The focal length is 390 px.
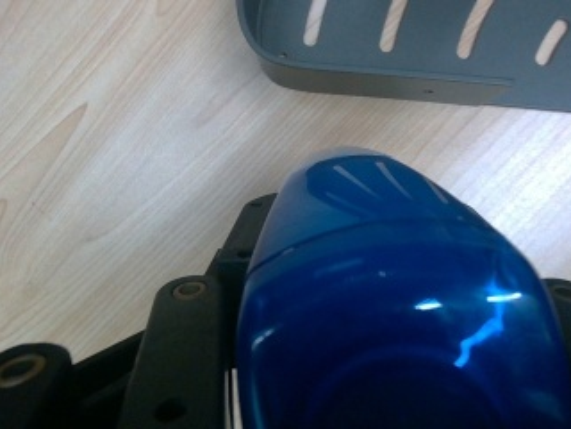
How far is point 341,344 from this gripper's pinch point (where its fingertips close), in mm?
52

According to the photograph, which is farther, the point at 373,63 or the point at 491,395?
the point at 373,63

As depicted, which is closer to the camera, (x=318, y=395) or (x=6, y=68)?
(x=318, y=395)

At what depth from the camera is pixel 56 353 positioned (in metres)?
0.068

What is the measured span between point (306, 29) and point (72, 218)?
0.167 meters

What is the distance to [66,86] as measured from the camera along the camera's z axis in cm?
22.6

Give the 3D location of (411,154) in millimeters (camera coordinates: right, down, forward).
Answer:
(68, -32, 203)

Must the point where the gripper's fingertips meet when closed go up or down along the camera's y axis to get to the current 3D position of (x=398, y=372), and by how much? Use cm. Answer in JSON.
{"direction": "down", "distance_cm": 1.8}

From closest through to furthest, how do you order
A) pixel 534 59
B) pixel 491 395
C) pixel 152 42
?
pixel 491 395 < pixel 534 59 < pixel 152 42

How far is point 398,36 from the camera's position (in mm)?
199

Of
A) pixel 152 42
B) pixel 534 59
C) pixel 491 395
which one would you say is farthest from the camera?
pixel 152 42

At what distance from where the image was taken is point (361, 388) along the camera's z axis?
2.48 inches

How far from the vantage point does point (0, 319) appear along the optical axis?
239 mm

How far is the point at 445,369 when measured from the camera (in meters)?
0.060

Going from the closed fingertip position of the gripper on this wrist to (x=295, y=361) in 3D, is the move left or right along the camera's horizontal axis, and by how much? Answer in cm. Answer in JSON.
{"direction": "left", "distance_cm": 1.8}

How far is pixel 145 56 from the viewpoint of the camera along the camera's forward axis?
0.718ft

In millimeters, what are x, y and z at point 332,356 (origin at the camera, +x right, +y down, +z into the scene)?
(8, 23, 63)

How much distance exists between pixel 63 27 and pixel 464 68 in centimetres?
22.0

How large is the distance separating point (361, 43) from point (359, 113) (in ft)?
0.119

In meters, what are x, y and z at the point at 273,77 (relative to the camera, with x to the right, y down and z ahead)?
(-0.006, -0.071, 0.202)

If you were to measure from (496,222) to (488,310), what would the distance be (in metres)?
0.163

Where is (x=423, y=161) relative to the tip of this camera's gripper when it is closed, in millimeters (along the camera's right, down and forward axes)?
(55, -36, 91)

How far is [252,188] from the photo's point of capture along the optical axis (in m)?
0.216

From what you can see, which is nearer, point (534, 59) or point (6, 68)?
point (534, 59)

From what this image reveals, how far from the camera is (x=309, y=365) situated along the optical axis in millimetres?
64

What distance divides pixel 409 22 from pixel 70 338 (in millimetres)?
259
